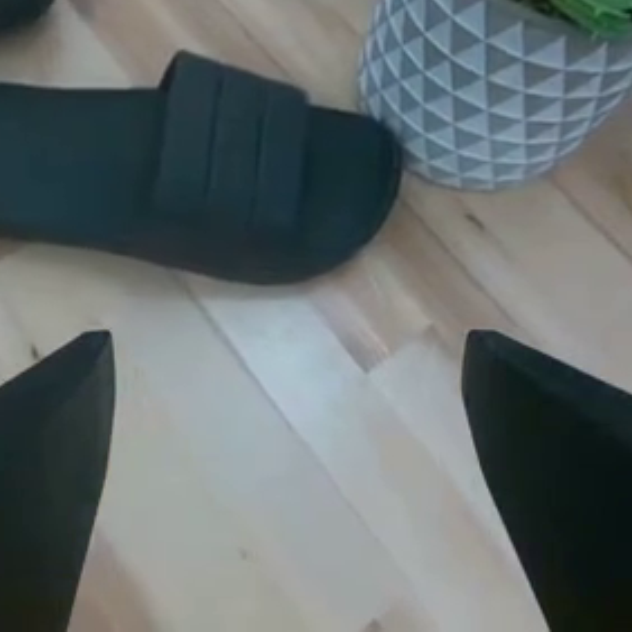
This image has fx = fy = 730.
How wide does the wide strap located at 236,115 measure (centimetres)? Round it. 7 cm wide.
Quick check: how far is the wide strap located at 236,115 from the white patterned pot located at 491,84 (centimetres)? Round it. About 11 cm, straight-line.
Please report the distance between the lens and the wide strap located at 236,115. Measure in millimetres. 332 mm.
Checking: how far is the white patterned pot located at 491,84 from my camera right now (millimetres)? The camera is 314 mm from the white patterned pot located at 491,84.
